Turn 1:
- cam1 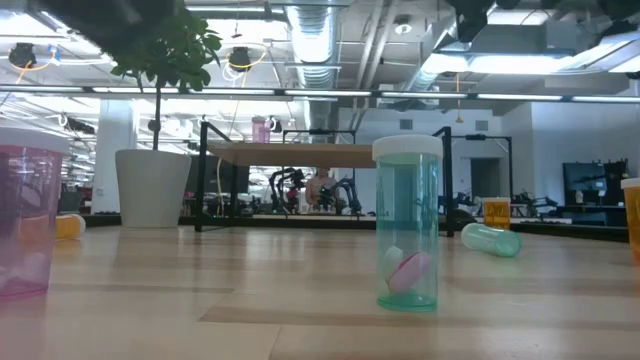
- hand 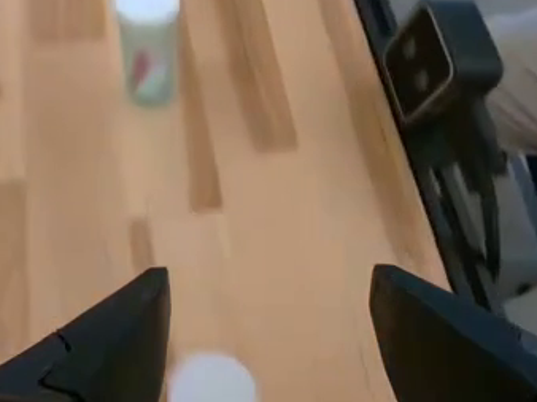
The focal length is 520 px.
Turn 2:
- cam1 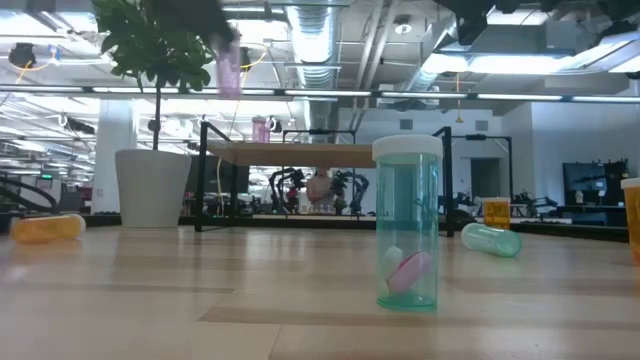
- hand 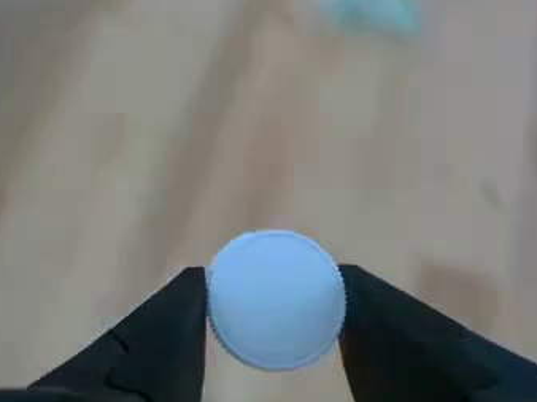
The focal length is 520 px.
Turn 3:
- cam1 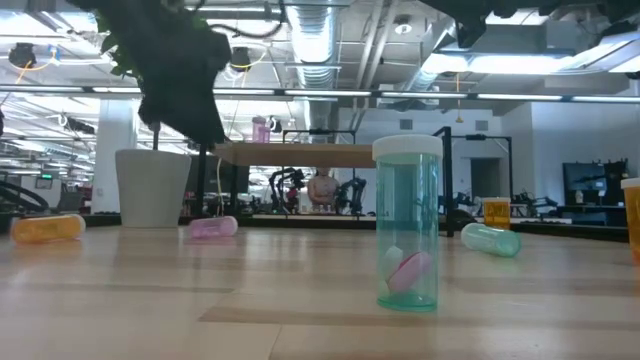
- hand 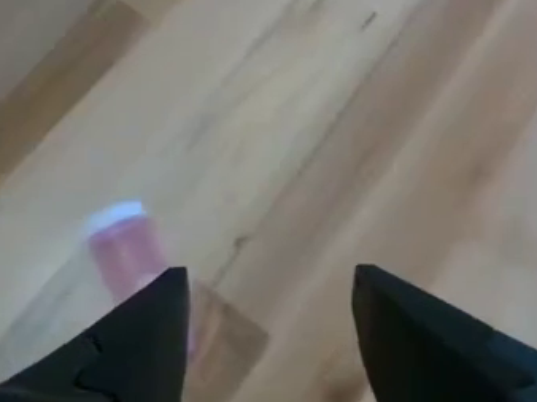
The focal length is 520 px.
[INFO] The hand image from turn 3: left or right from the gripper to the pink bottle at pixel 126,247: left
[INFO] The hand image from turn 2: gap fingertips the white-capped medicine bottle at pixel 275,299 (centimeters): 1.5
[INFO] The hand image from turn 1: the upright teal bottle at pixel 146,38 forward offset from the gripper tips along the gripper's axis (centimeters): 11.9
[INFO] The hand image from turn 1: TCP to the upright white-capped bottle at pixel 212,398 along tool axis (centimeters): 2.5
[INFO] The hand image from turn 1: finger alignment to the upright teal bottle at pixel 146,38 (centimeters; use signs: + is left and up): (+4.1, +4.6)
